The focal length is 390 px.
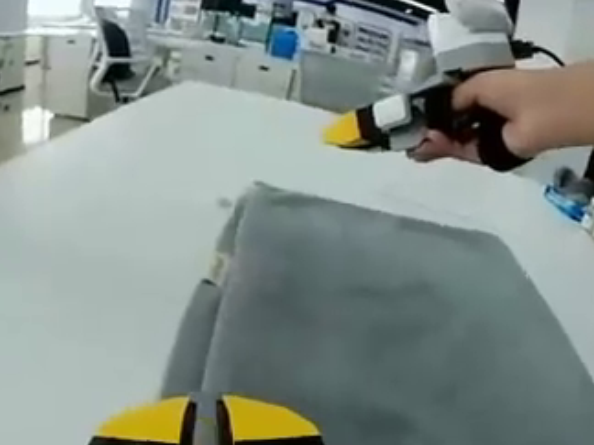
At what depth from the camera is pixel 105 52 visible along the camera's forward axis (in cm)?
190.9

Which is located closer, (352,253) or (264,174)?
(352,253)

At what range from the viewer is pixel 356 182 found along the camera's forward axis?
1.877ft

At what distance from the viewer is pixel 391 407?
0.702ft

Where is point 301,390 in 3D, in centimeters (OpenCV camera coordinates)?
(0.6, 9.7, 21.0)

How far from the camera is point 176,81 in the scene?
2.653 meters

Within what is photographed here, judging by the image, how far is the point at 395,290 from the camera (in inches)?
13.12

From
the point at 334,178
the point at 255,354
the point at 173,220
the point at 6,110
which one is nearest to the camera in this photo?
the point at 255,354

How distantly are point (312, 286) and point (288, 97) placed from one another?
7.829 ft

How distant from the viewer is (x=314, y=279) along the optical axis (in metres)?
0.317

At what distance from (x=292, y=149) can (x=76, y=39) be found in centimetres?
294.7

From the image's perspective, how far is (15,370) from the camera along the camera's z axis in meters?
0.155

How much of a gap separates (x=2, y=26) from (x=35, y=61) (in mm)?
576

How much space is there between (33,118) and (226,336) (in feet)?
10.884

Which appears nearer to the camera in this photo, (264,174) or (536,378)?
(536,378)

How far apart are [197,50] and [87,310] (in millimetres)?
2762

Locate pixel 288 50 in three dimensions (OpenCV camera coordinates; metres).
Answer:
(-0.027, -1.562, 3.305)

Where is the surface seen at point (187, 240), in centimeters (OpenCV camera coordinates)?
(-9.2, 1.6, 31.8)

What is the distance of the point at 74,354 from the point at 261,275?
0.155m

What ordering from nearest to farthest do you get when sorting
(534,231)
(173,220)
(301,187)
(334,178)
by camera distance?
(173,220)
(301,187)
(334,178)
(534,231)

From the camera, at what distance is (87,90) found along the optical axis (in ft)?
8.913

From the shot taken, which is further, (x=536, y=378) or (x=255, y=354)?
(x=536, y=378)

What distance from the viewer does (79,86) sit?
2.721 metres
